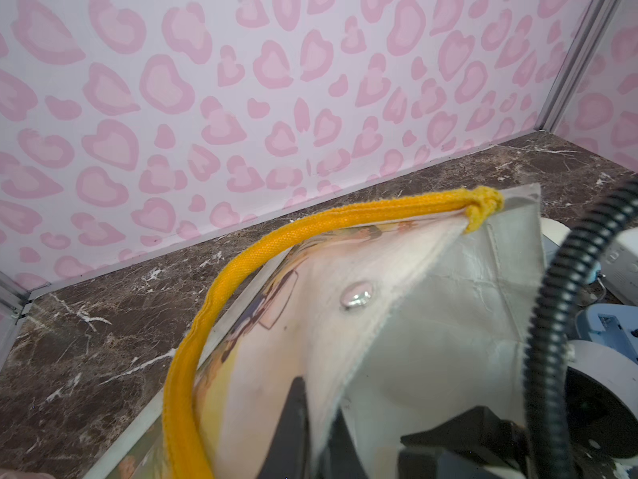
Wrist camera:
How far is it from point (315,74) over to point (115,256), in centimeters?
They're about 49.4 cm apart.
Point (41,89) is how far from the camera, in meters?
Around 0.337 m.
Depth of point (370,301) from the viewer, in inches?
3.3 in or so.
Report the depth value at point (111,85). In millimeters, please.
The depth is 360 mm.
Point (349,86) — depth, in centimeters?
47.4 cm, roughly.
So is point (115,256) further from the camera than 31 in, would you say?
No.
